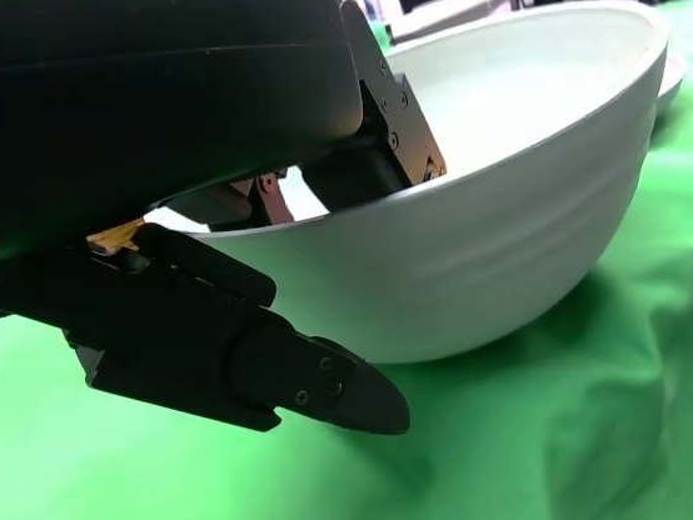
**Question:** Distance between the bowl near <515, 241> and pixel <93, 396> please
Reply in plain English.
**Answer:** Looks like 0.25m.

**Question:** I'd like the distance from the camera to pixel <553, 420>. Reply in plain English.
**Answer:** Somewhere near 0.15m.

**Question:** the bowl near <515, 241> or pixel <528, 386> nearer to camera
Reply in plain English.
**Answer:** The bowl near <515, 241>.

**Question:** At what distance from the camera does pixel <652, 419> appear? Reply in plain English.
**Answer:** 0.15m, roughly.

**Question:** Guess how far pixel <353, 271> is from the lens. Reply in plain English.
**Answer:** Depth: 0.14m.

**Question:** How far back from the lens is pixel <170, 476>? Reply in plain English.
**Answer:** Depth: 0.20m.

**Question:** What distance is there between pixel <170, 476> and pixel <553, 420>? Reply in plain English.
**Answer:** It comes to 0.15m.

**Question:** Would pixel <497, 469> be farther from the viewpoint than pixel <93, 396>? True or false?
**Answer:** False.

